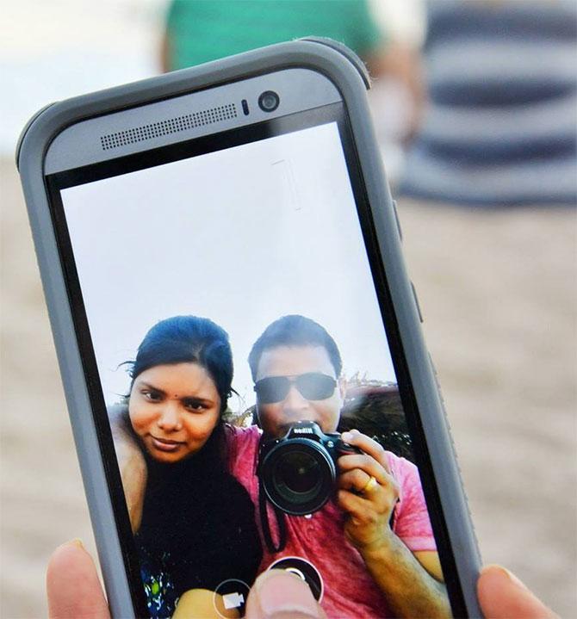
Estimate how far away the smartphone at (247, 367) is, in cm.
51.2
